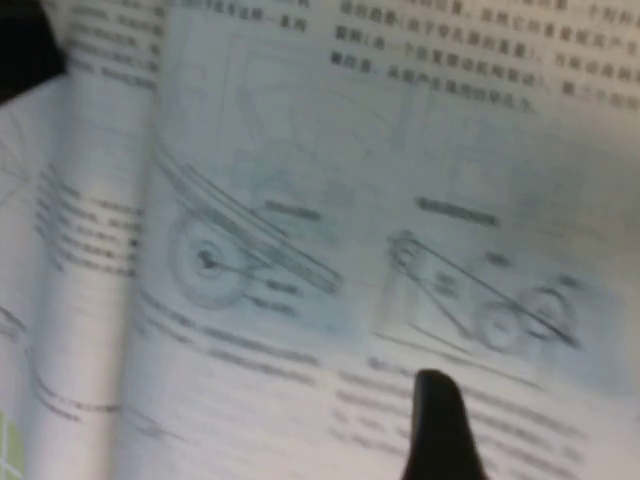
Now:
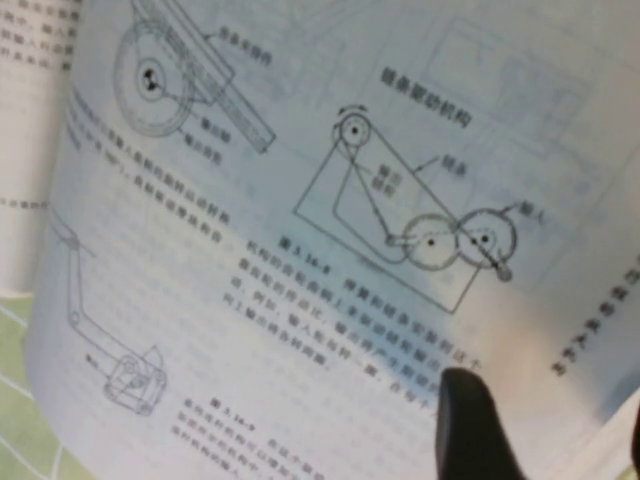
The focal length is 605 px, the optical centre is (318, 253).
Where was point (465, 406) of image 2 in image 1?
on the gripper
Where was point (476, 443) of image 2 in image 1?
on the gripper
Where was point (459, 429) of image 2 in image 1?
on the gripper
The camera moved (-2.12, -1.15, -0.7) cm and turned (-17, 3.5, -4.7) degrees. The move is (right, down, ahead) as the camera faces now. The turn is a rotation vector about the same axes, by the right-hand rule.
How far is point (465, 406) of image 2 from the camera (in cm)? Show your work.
In image 1: it moves with the camera, so can't triangulate
Depth by eye ≈ 9.9 cm
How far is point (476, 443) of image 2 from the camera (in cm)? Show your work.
In image 1: it moves with the camera, so can't triangulate
Depth by eye ≈ 8.9 cm
